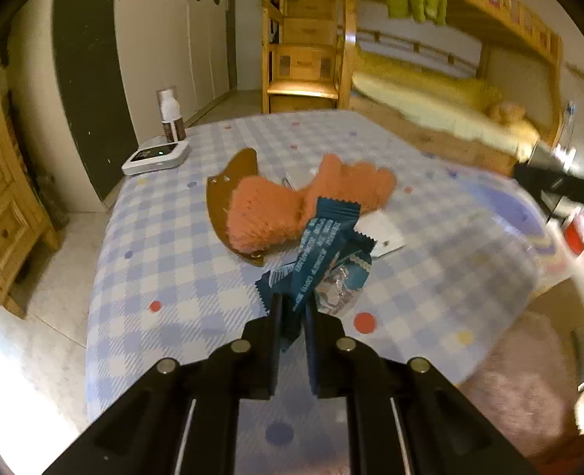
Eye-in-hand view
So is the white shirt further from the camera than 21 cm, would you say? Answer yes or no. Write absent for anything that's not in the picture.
absent
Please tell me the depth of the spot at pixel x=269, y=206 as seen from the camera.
Estimated at 16.5 cm.
